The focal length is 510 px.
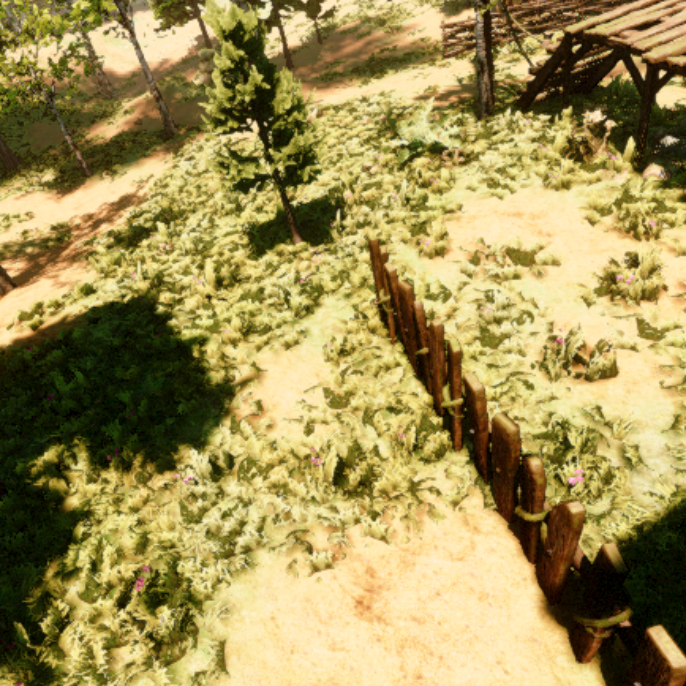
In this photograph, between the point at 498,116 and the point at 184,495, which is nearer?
the point at 184,495

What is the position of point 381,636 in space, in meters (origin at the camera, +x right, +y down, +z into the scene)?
(0.29, 2.36, 4.05)

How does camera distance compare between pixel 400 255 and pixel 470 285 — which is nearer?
pixel 470 285

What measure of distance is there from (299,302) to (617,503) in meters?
4.33

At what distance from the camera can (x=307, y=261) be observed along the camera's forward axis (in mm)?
8126

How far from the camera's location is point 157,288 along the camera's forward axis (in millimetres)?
8213

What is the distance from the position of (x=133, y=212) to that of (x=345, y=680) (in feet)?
42.0

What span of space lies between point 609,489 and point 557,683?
5.69 feet

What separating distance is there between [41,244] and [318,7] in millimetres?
17145

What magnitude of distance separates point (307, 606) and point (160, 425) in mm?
2571

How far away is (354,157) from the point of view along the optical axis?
36.4 ft

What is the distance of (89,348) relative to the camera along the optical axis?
6780 mm

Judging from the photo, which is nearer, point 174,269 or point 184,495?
point 184,495

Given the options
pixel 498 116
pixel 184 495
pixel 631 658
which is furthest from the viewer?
pixel 498 116

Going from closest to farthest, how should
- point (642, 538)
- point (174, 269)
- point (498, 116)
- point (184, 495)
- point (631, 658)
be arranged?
point (631, 658) → point (642, 538) → point (184, 495) → point (174, 269) → point (498, 116)

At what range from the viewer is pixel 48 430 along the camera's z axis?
5633 mm

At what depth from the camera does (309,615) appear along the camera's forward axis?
4.21 meters

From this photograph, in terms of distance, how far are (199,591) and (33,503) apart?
2102 mm

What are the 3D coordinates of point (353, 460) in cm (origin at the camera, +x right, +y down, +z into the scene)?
(8, 122, 521)

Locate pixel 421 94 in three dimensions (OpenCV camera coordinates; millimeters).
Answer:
(2046, -6746, 14209)

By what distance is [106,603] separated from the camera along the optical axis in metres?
4.14

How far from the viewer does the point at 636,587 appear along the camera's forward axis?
13.6 feet

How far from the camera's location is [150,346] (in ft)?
22.0
